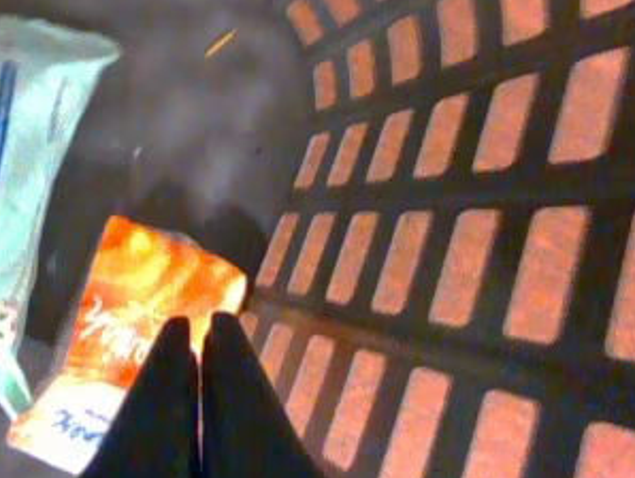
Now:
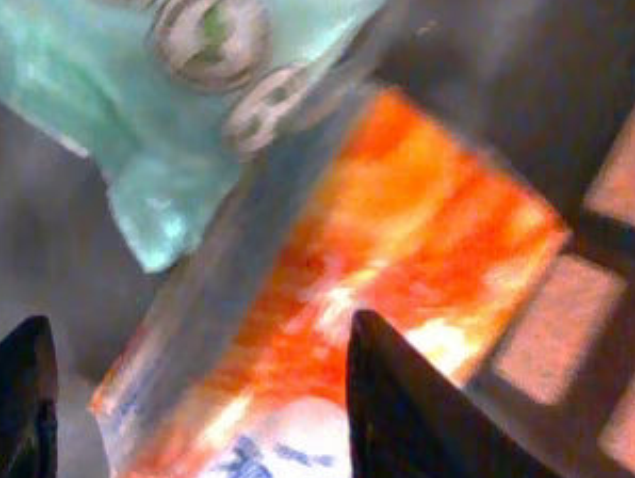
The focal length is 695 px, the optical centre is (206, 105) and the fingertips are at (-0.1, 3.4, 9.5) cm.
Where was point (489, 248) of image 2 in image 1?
[197, 289]
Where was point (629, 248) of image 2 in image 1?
[287, 305]
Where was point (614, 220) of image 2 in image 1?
[275, 290]
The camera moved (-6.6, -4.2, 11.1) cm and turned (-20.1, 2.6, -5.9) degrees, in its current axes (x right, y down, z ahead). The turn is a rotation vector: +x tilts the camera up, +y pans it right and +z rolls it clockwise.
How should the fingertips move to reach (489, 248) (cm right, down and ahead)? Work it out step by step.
In image 1: (197, 289)
Lens distortion: small
Corrected for the turn = (197, 289) rotated by (20.1, -2.6, 5.9) degrees = (160, 38)
Shift in x = 160 − 489 = -329 px
Pixels from centre = 160 − 206 = -46 px
Depth = (focal length × move right − pixels from centre × move ahead) / shift = (695 × (-6.6) − (-46) × 11.1) / (-329) = (-4587 − (-510.6)) / (-329) = -4076.4 / (-329) = 12.4 cm
Right of the camera = (x − centre x) × depth / focal length = (489 − 206) × 12.4 / 695 = 5.0 cm
Down from the camera = (y − centre y) × depth / focal length = (248 − 105) × 12.4 / 695 = 2.6 cm
From the fingertips = (right, down, depth) − fingertips = (5.0, 2.6, 12.4) − (-0.1, 3.4, 9.5) = (5.1, -0.8, 2.9) cm
If I closed now, would that point be between the fingertips? no
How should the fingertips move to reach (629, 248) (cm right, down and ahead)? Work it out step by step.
In image 1: (287, 305)
Lens distortion: small
Corrected for the turn = (287, 305) rotated by (20.1, -2.6, 5.9) degrees = (245, 61)
Shift in x = 245 − 629 = -384 px
Pixels from centre = 245 − 206 = 39 px
Depth = (focal length × move right − pixels from centre × move ahead) / shift = (695 × (-6.6) − 39 × 11.1) / (-384) = (-4587 − 432.9) / (-384) = -5019.9 / (-384) = 13.1 cm
Right of the camera = (x − centre x) × depth / focal length = (629 − 206) × 13.1 / 695 = 8.0 cm
Down from the camera = (y − centre y) × depth / focal length = (248 − 105) × 13.1 / 695 = 2.7 cm
From the fingertips = (right, down, depth) − fingertips = (8.0, 2.7, 13.1) − (-0.1, 3.4, 9.5) = (8.1, -0.7, 3.6) cm
If I closed now, would that point be between the fingertips? no
